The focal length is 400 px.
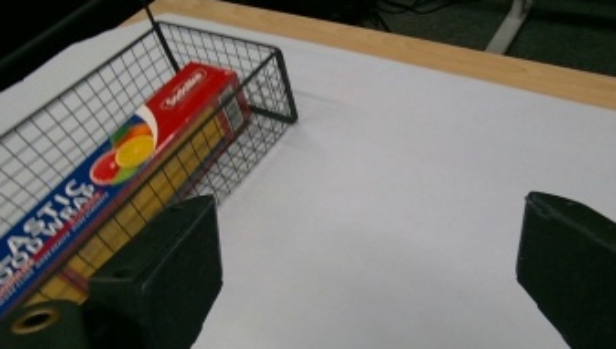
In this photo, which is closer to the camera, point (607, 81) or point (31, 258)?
point (31, 258)

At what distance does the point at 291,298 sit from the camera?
0.884 feet

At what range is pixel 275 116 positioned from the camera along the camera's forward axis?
1.260ft

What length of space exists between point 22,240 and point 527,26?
1775 millimetres

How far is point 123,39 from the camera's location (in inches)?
21.27

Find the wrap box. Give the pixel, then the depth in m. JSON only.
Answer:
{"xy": [86, 196], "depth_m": 0.279}

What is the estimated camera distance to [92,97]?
452 mm

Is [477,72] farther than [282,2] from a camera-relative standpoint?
No

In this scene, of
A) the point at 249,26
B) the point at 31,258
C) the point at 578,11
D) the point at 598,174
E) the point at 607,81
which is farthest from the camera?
the point at 578,11

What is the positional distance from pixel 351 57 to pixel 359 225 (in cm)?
21.4

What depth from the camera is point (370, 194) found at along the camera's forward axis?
313 mm

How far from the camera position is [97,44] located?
1.769 feet

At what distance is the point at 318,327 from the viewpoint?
0.832 ft

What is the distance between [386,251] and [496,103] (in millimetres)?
186

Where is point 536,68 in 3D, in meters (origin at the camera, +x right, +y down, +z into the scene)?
(0.242, -0.112, 0.406)

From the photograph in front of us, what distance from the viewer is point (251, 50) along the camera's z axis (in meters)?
0.476

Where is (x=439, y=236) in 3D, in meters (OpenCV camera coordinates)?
(0.095, 0.045, 0.279)

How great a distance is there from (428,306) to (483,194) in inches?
4.00
